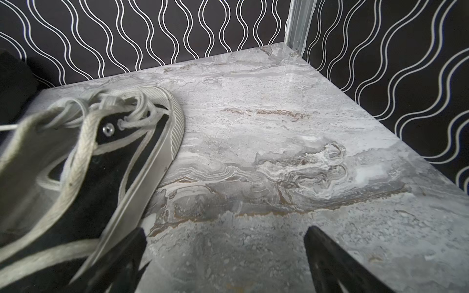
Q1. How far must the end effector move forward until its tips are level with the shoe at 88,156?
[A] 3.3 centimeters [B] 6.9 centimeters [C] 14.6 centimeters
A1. A

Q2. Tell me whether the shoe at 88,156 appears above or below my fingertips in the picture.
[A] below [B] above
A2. B

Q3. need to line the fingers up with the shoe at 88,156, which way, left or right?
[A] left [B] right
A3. A

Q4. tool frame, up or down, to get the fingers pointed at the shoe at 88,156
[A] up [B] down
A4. A

